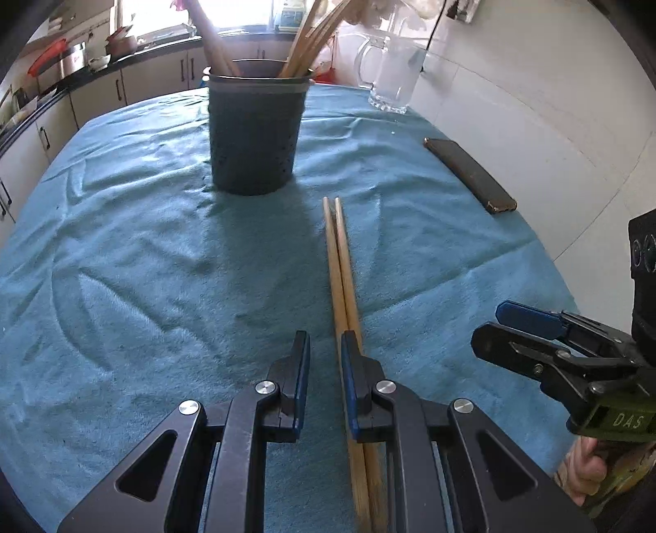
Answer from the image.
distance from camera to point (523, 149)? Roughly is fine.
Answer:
Its depth is about 34 cm.
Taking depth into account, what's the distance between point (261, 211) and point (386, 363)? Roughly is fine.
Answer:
Roughly 14 cm.
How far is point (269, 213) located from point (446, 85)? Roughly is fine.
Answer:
roughly 61 cm
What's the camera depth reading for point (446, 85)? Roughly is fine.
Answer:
Its depth is about 45 cm.
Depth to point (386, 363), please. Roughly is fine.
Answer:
Point (386, 363) sits about 14 cm away.
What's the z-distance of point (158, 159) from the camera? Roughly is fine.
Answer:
About 21 cm.
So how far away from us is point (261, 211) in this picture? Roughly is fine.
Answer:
About 19 cm from the camera.
